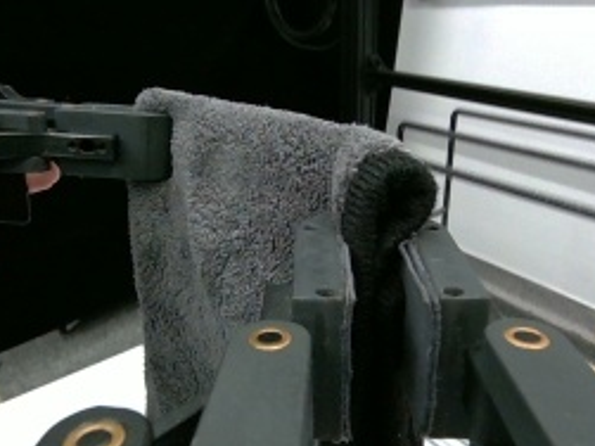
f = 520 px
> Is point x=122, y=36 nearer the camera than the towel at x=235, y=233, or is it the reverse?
The towel at x=235, y=233.
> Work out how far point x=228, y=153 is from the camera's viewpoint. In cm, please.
16.4 cm.
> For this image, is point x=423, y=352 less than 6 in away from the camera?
Yes.
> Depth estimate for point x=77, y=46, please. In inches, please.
46.3 in.
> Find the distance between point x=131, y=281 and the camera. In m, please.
1.580 m.
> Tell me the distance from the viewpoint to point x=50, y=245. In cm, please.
139.3 cm.
